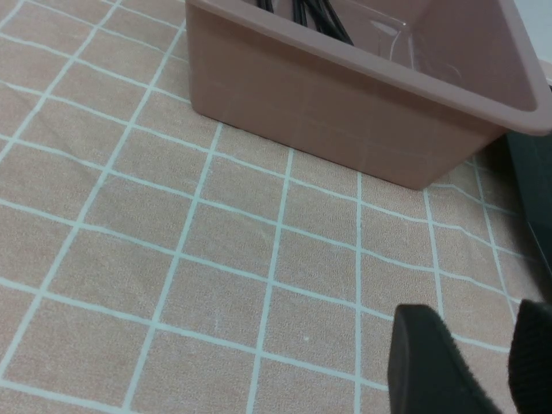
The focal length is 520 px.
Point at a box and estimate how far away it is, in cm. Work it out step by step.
Pixel: (351, 108)
Opposite edges: (190, 94), (551, 94)
Apparent span = 551 - 190 = 361 px
True span ~ 20.8 cm
Distance from the camera = focal length * true span / apparent span = 520 * 20.8 / 361 = 30.0 cm
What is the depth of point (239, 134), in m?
0.319
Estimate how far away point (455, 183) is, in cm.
36.3
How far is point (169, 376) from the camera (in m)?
0.208
